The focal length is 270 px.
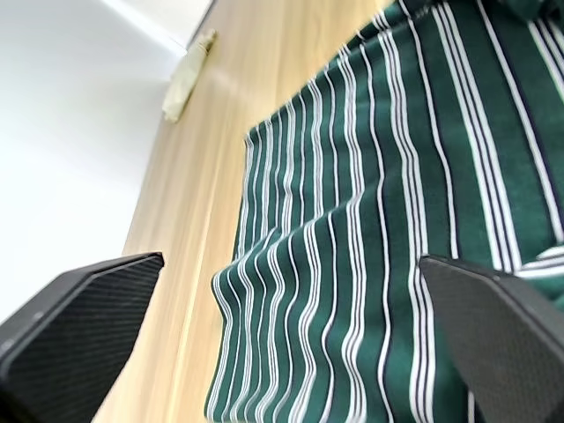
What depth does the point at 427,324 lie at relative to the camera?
119mm

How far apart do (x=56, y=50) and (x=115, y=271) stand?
92.7cm

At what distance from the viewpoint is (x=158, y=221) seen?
0.520 meters

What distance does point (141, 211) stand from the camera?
65.6cm

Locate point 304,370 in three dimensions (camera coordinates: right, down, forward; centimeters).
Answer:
(1.1, 8.6, 16.3)

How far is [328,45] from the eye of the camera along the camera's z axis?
0.822ft

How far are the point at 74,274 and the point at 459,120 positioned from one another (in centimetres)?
16.8

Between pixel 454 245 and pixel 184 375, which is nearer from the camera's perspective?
pixel 454 245

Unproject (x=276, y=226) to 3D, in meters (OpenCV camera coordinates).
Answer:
(-0.009, -0.002, 0.226)

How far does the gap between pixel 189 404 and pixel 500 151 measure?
302mm

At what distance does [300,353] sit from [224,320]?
10.2cm

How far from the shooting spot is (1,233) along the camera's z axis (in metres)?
0.543

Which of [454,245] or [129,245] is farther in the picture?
[129,245]

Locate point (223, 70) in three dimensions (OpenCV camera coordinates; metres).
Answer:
(-0.113, -0.284, 0.478)

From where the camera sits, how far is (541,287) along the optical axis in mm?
95

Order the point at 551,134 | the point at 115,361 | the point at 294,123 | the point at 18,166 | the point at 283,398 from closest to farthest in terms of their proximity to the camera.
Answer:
the point at 115,361
the point at 551,134
the point at 283,398
the point at 294,123
the point at 18,166

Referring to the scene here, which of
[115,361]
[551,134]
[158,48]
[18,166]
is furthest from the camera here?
[158,48]

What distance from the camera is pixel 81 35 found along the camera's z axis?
2.317 feet

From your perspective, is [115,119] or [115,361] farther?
[115,119]

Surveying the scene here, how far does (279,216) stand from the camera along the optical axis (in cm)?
22.6

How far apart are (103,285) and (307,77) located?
0.265m

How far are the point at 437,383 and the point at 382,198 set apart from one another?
92 mm

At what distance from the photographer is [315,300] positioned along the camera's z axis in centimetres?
17.1
